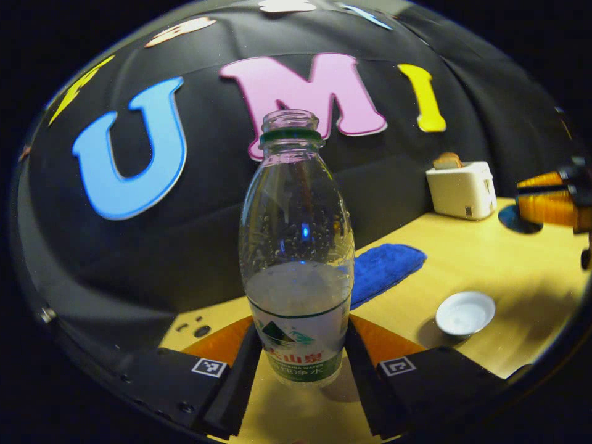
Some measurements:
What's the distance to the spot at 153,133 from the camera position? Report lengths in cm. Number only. 28.7
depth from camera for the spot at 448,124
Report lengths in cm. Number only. 46.8
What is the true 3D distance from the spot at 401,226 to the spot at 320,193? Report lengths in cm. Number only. 54.2
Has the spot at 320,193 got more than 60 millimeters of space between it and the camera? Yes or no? yes
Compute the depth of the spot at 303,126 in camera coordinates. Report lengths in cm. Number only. 9.0
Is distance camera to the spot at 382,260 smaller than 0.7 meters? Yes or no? yes
